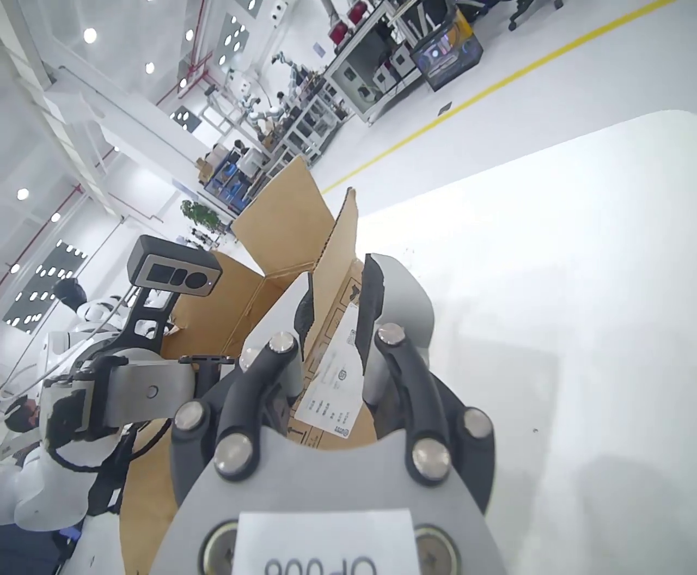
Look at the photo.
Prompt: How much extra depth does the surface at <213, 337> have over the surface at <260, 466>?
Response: 1.3 ft

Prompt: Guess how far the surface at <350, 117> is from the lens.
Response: 15.3 ft

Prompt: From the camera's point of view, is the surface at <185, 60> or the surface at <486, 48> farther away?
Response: the surface at <185, 60>

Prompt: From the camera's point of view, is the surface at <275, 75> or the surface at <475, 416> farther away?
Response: the surface at <275, 75>

